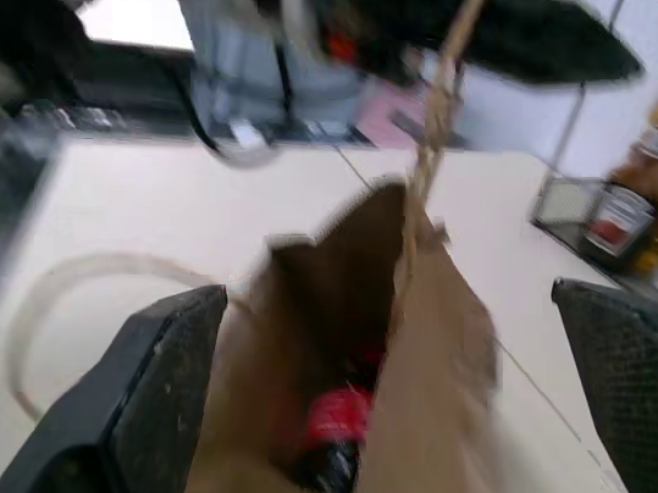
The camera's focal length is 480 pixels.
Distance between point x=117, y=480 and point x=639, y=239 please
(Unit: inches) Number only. 22.0
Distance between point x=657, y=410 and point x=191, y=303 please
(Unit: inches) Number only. 3.0
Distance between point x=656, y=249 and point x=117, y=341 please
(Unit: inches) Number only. 22.8
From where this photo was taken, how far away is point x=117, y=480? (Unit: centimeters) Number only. 5.9
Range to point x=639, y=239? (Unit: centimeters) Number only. 49.3
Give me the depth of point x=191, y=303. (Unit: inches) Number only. 3.4
